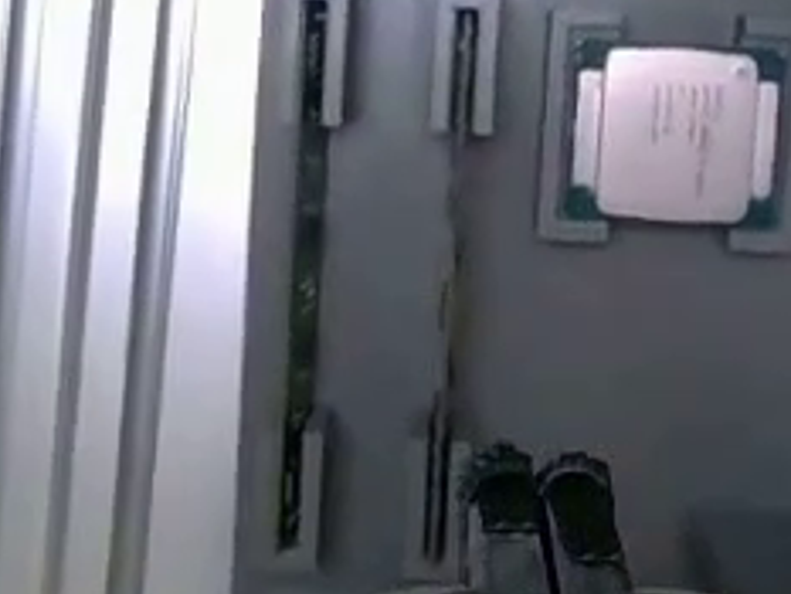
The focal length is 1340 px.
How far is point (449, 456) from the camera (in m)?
0.33
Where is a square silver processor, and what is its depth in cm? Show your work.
Position in the image: (677, 123)
Edges: (574, 127), (777, 143)
Apparent span = sqrt((777 - 574)**2 + (143 - 127)**2) = 204 px
Physical span ~ 4.9 cm
Depth = focal length * physical span / apparent span = 1340 * 4.9 / 204 = 32.2 cm
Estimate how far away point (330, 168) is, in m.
0.34
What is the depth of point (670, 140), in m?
0.32
